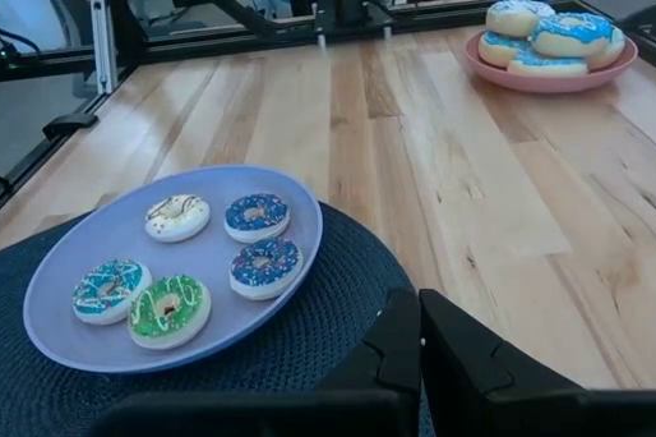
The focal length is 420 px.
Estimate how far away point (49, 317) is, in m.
0.253
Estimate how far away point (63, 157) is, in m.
0.458
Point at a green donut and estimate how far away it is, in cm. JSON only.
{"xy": [170, 307], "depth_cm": 25.2}
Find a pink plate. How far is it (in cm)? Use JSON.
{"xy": [525, 83], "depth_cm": 45.7}
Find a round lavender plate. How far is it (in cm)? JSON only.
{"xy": [97, 349], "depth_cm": 24.3}
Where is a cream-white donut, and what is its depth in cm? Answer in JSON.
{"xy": [176, 217], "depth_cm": 32.0}
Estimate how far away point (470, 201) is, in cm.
34.1
